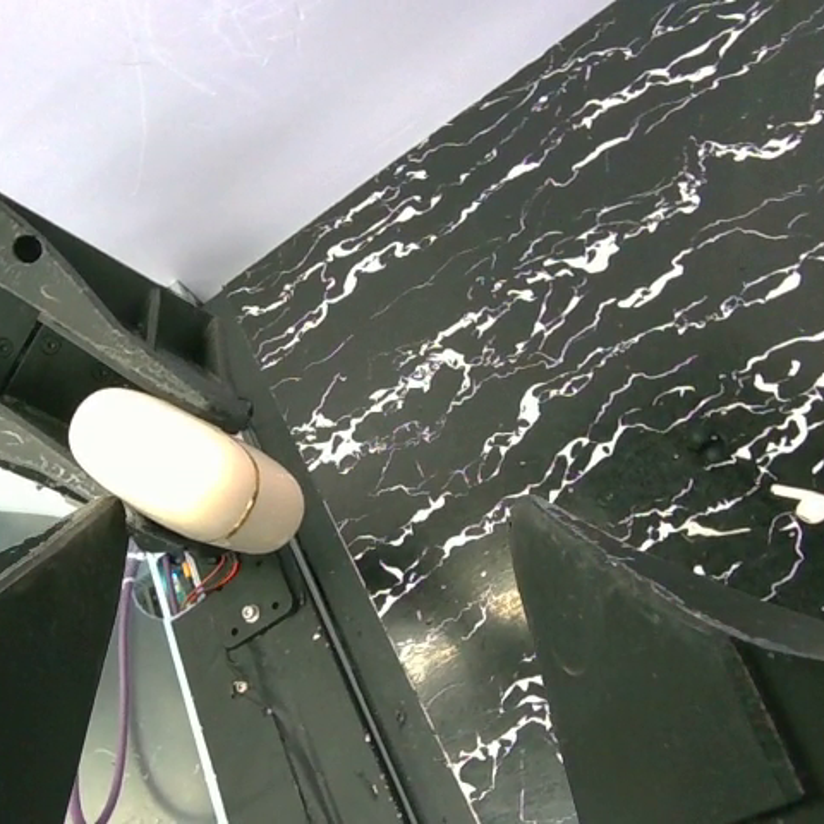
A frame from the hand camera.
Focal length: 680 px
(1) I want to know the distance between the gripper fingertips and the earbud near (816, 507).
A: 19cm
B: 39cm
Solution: B
